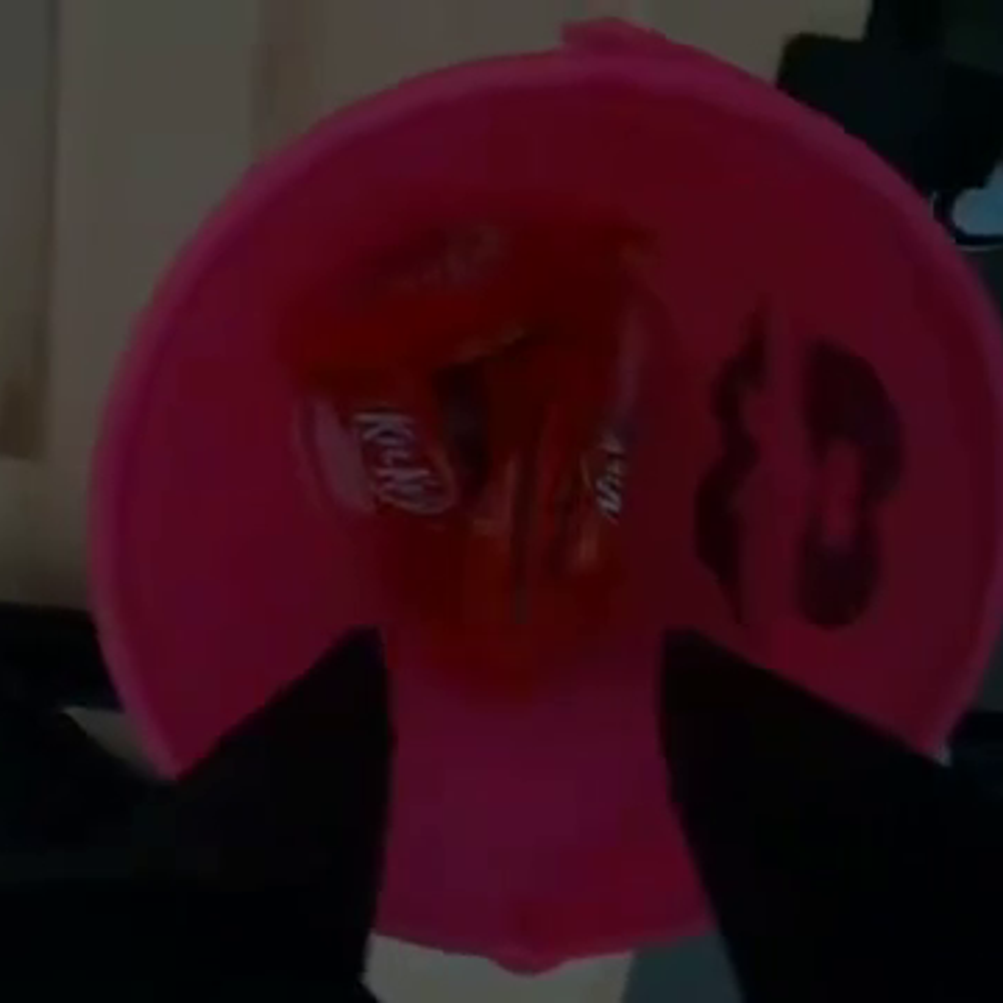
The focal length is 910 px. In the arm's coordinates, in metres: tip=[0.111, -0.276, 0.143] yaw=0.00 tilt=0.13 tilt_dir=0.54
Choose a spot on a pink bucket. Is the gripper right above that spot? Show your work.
Pink bucket: pixel (221, 363)
Where the gripper would land: (435, 445)
Error right in the image: about -0.044 m
Error up in the image: about 0.030 m
Image right, in the arm's axes = (cos(yaw), sin(yaw)) = (cos(0.00), sin(0.00)) = (1.000, 0.000)
Image up, in the arm's axes = (-sin(yaw), cos(yaw)) = (0.000, 1.000)
Move = error right * image right + error up * image up = -0.044 * (1.000, 0.000) + 0.030 * (0.000, 1.000) = (-0.044, 0.030) m
New position = tip + move = (0.111, -0.276) + (-0.044, 0.030) = (0.067, -0.246) m
Length of the move = sqrt((-0.044)^2 + 0.030^2) = 0.053 m
Lined up (within 0.02 m)? 0.053 >= 0.02, so no
